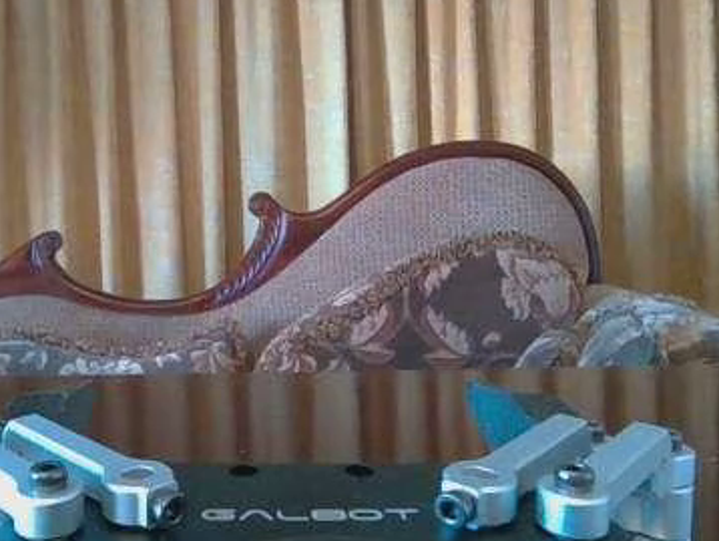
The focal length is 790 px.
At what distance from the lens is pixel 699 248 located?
2.58 metres

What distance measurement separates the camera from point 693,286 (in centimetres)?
257.9

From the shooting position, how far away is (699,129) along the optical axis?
2562 millimetres

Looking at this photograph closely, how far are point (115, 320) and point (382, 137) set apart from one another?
1.05m

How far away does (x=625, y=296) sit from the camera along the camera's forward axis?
1782 millimetres

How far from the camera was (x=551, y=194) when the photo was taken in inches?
77.65

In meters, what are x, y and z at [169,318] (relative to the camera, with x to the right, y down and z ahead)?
(-0.474, 0.120, 1.936)

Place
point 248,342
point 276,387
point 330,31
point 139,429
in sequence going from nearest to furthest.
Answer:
1. point 139,429
2. point 276,387
3. point 248,342
4. point 330,31

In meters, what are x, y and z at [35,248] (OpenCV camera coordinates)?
(-0.833, -0.055, 1.936)

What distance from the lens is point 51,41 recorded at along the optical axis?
2.39 m

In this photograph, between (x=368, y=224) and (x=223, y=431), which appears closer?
(x=223, y=431)

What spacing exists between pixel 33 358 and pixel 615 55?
1937 millimetres

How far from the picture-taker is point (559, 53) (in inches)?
99.42

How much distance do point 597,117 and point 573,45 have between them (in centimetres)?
23.8

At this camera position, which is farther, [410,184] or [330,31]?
[330,31]

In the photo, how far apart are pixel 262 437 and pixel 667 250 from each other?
2243 mm

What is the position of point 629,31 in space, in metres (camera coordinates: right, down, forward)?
(0.829, -0.745, 2.524)

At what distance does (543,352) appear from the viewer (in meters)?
1.47

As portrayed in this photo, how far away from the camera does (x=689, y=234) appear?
259.2cm

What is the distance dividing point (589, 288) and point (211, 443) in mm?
1394

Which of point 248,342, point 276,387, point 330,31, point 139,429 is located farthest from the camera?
point 330,31

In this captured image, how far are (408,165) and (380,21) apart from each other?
28.76 inches

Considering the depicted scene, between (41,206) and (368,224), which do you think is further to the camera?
(41,206)
